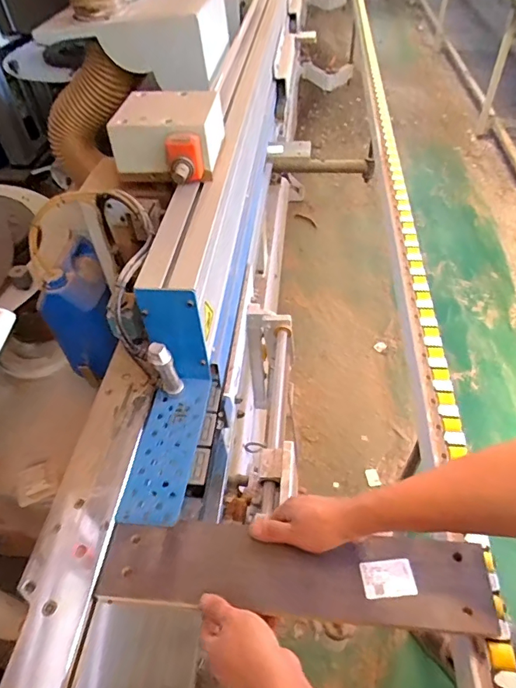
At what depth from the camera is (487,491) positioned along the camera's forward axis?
0.442m

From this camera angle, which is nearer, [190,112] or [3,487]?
[190,112]

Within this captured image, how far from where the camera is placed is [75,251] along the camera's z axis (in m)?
0.987

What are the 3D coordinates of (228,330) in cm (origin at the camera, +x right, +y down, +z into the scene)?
(-5.1, -2.4, 79.5)

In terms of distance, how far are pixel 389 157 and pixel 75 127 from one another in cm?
82.1

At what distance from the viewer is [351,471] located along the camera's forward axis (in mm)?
1569

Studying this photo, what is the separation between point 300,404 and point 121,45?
126.1 cm

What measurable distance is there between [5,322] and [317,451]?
1.266m

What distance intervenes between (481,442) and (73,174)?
5.269ft

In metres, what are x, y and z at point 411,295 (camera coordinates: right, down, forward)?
(0.309, -0.097, 0.918)

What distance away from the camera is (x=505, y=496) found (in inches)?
17.10

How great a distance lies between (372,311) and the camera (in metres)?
2.083

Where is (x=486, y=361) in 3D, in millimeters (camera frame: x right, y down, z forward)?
(935, 70, 1869)

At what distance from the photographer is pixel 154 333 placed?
644 millimetres

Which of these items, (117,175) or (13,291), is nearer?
(117,175)

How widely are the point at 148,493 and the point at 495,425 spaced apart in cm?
157.5

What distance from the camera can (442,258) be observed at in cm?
245.1

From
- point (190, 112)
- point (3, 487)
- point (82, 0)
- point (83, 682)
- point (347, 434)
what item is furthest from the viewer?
point (347, 434)

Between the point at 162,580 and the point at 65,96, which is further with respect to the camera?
the point at 65,96

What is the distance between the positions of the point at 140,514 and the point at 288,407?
1.172 meters

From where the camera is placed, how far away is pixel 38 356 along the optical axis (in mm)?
1273

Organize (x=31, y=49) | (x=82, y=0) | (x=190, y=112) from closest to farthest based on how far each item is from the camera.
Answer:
(x=190, y=112), (x=82, y=0), (x=31, y=49)

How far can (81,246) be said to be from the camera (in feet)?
3.331
